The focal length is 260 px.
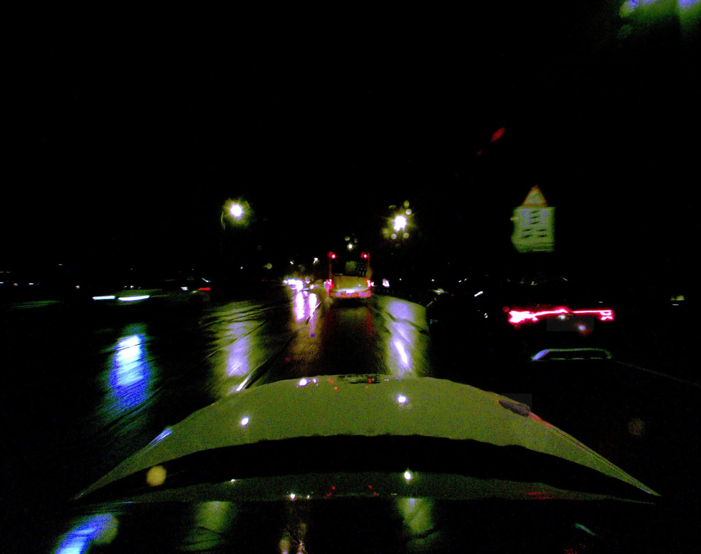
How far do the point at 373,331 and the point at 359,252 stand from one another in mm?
8382

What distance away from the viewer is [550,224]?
9.09 metres

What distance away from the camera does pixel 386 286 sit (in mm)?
25473

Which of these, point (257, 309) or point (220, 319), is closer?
point (220, 319)

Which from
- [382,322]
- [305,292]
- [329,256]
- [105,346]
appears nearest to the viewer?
[105,346]

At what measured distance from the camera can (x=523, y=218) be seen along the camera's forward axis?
9.28 meters

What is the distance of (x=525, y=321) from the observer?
3.51 metres

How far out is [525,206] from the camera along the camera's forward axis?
925 centimetres

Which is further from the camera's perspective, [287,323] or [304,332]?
[287,323]

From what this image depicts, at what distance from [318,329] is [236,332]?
2.34 metres

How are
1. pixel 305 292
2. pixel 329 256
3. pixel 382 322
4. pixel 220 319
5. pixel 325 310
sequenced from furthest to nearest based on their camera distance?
pixel 305 292 → pixel 329 256 → pixel 325 310 → pixel 220 319 → pixel 382 322

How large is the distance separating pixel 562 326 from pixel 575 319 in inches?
6.4

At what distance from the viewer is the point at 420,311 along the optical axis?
12.0m

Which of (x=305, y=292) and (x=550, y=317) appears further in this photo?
(x=305, y=292)

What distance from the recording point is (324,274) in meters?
15.0

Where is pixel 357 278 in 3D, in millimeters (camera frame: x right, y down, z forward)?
(139, 173, 15125)

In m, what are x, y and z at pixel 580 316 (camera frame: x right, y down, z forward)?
(2.92, 0.52, 3.40)

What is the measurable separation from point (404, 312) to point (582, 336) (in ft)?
26.6

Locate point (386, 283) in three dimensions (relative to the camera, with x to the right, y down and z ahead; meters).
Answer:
(2.98, 0.77, 25.51)

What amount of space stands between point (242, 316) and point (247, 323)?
2014 millimetres

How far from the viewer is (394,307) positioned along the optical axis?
1343 centimetres

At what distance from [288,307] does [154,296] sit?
19.3 feet

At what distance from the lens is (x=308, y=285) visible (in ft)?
99.4
